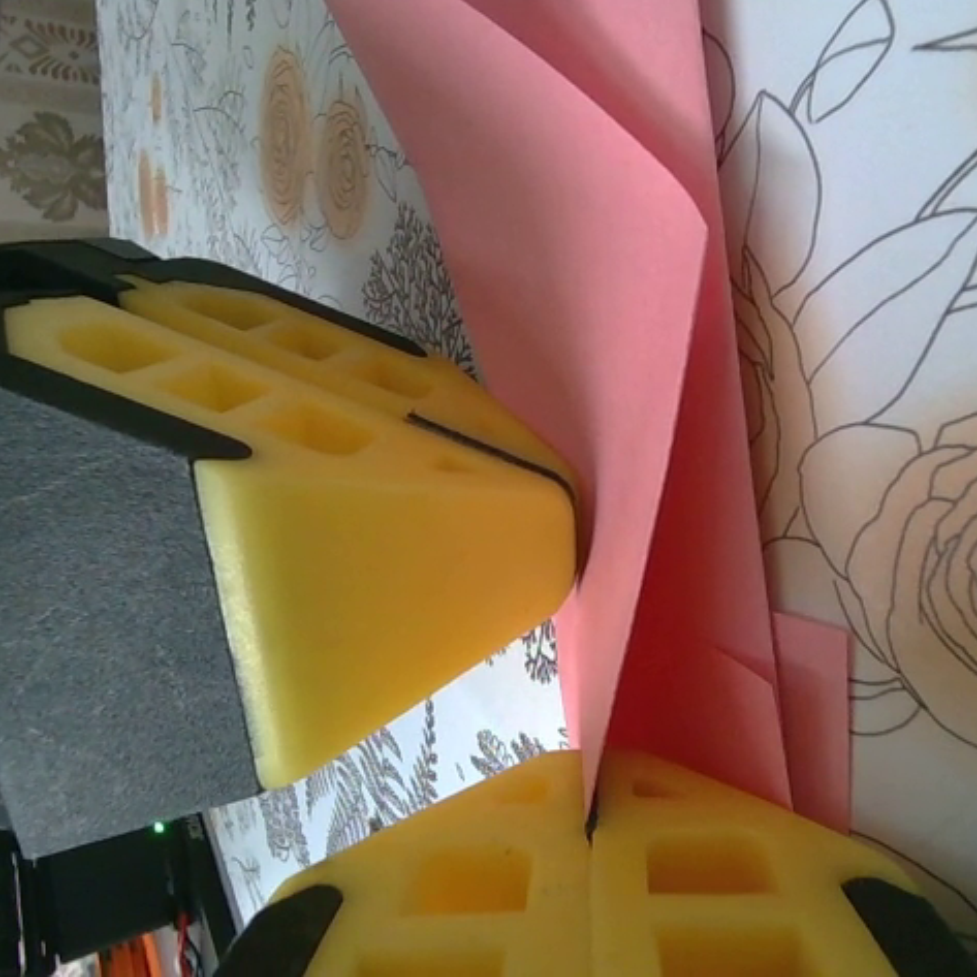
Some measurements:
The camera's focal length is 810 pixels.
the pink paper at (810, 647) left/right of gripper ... Right.
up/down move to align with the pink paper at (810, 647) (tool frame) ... 2.6 centimeters up.
